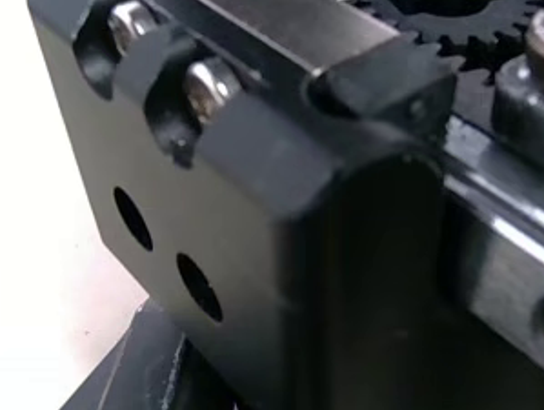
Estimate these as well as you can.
Question: What's the camera's distance to the spot at (244,328)?
1) 268 millimeters
2) 156 millimeters
3) 91 millimeters
4) 53 millimeters
Answer: 4) 53 millimeters

Question: Estimate the camera's range to the spot at (82,347).
1) 453 millimeters
2) 108 millimeters
3) 281 millimeters
4) 174 millimeters
Answer: 2) 108 millimeters

Question: The spot at (228,367) to the spot at (164,389), how far?
Answer: 10 millimeters

Question: Find the real distance, not the image one, between the spot at (150,383) and the spot at (244,328).
Answer: 18 millimeters

Question: The spot at (82,347) to the spot at (435,4), how far?
1) 150 millimeters
2) 72 millimeters
3) 104 millimeters
Answer: 2) 72 millimeters

Question: Quick sanity check: the spot at (150,383) more than 40 millimeters out from the camera?
1) No
2) Yes
Answer: 2) Yes

